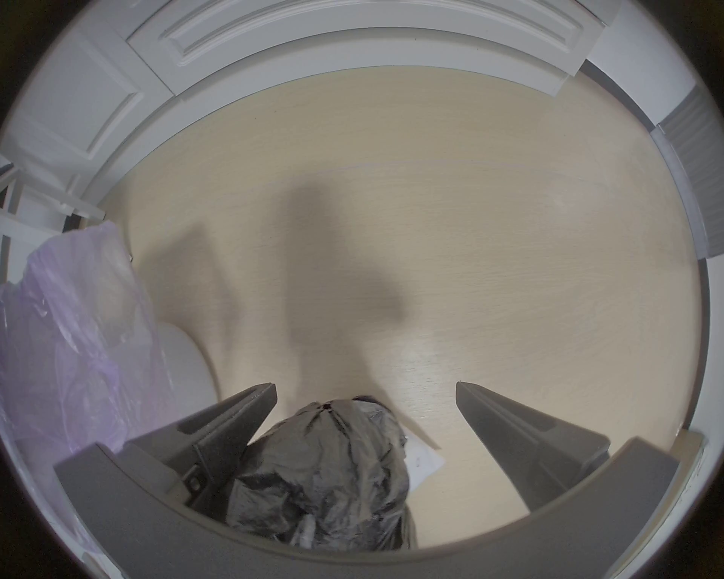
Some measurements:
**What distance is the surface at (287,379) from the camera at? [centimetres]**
The surface at (287,379) sits about 18.3 cm away.

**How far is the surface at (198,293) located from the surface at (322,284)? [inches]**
Roughly 6.8 in.

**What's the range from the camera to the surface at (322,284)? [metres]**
Somewhere near 0.191 m.

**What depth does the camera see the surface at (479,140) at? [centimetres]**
19.6 cm or so.

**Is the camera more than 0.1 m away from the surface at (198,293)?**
Yes

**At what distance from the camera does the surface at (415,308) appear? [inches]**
That's 7.1 in.

